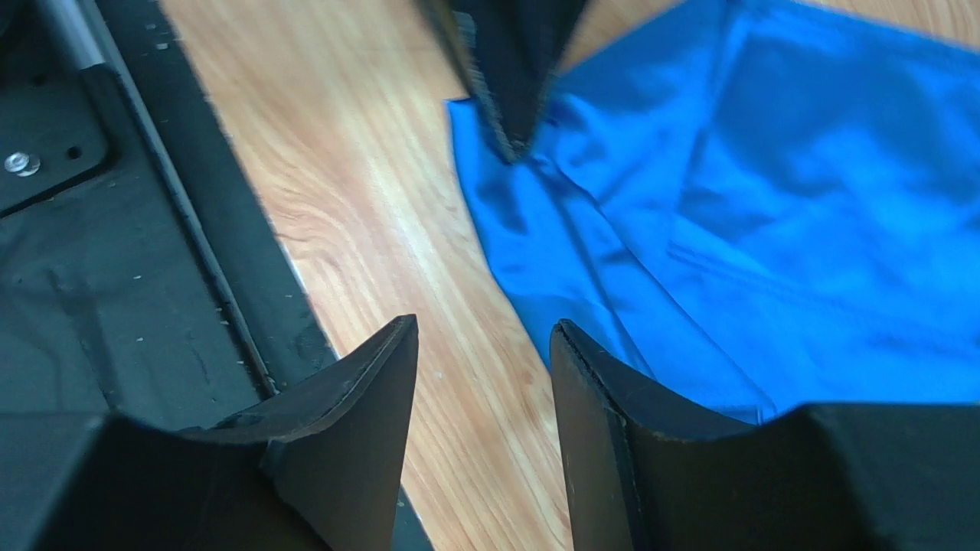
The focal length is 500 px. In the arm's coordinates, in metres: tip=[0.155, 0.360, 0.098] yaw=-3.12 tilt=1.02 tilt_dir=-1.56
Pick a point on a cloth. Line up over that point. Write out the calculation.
Cloth: at (730, 216)
Going straight down, the gripper lands at: (480, 334)
Gap right in the image ≈ 0.120 m
Gap up in the image ≈ 0.055 m
Image right, in the arm's axes = (cos(yaw), sin(yaw)) = (cos(-3.12), sin(-3.12)) = (-1.000, -0.022)
Image up, in the arm's axes = (-sin(yaw), cos(yaw)) = (0.022, -1.000)
Move = gap right × image right + gap up × image up = 0.120 × (-1.000, -0.022) + 0.055 × (0.022, -1.000) = (-0.119, -0.058) m
New position = tip + move = (0.155, 0.360) + (-0.119, -0.058) = (0.036, 0.302) m
Distance to move = √((-0.119)² + (-0.058)²) = 0.132 m
Lined up to begin with (within 0.02 m)? 0.132 ≥ 0.02, so no
